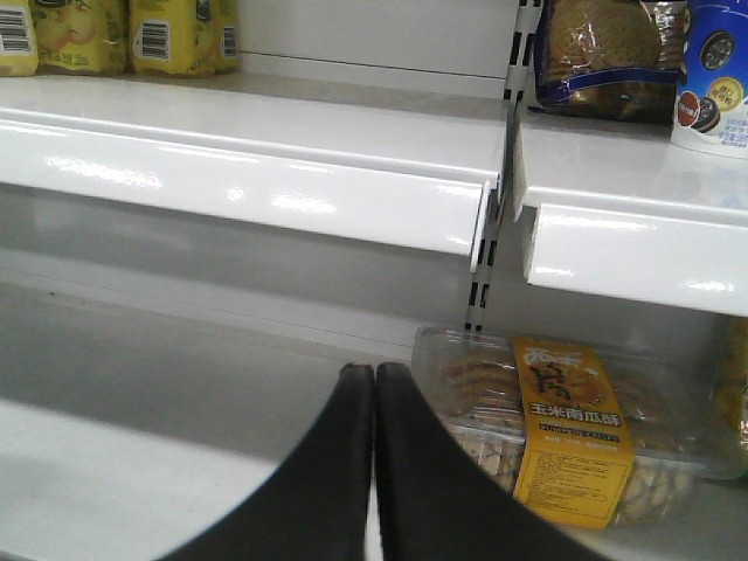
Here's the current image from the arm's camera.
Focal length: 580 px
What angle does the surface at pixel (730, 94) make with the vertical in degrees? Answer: 6 deg
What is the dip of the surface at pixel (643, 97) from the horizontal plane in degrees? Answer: 81 deg
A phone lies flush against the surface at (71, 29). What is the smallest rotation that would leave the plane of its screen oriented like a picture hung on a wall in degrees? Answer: 7 deg
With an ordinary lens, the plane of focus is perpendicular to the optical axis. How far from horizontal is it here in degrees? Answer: 67 deg
